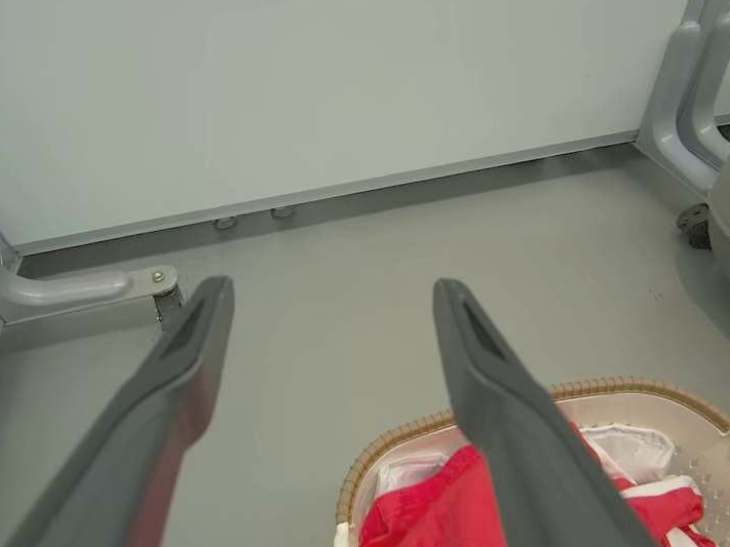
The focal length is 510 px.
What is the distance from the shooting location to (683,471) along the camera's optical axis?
40.0cm

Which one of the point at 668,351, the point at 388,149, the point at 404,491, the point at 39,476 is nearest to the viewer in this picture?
the point at 404,491

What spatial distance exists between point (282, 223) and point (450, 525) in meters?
0.545

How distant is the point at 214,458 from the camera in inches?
20.04

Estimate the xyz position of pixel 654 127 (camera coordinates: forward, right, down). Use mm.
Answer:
(751, 418, -212)

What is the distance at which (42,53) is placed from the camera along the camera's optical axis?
48.5cm

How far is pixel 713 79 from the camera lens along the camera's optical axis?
73.1cm

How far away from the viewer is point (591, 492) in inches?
2.58

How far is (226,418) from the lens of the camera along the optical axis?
0.538 m

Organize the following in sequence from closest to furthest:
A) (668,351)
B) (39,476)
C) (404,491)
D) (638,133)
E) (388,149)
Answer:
(404,491), (39,476), (668,351), (388,149), (638,133)

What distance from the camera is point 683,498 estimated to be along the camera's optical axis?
366 mm

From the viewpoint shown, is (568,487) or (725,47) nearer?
(568,487)

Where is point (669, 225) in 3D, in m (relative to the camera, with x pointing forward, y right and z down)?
(0.741, 0.431, -0.069)

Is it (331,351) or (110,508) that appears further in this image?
(331,351)

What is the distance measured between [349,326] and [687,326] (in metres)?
0.396

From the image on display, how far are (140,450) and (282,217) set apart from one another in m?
0.732

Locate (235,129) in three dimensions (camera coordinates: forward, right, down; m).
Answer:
(0.604, -0.159, -0.179)

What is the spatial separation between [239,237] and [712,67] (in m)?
0.711

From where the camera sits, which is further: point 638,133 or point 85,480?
point 638,133

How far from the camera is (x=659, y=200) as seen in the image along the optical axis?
0.780 meters

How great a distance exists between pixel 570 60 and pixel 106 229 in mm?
655

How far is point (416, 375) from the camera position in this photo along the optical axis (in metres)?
0.574

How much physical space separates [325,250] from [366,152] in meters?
0.150
